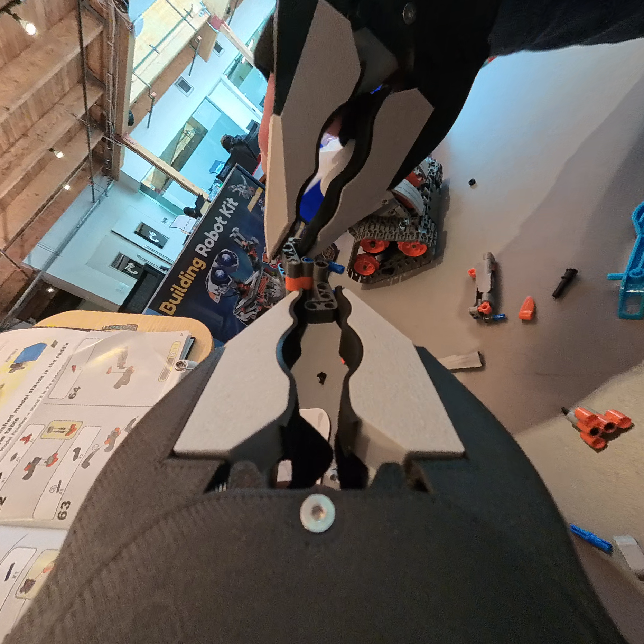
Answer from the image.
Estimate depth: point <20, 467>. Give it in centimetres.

approx. 23.7 cm

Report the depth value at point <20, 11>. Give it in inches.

approx. 116.1 in

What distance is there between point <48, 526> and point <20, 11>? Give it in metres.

approx. 5.385 m

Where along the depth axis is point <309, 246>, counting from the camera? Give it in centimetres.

approx. 14.7 cm

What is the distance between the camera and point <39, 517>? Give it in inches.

approx. 8.4 in

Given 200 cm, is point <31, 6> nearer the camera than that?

no

